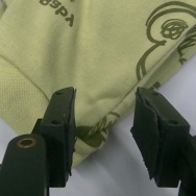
**Question:** How far is it from the point at (59, 148) over to the point at (33, 136)? Give it in inches. Reply in plain English.
**Answer:** They're about 0.4 inches apart.

**Question:** Depth reading at the point at (89, 141)? Give it in inches. Reply in plain English.
**Answer:** About 3.8 inches.

**Question:** How much is the distance from the point at (89, 141) to the point at (125, 80)? Give it in inches. Reply in plain English.
**Answer:** The distance is about 1.5 inches.

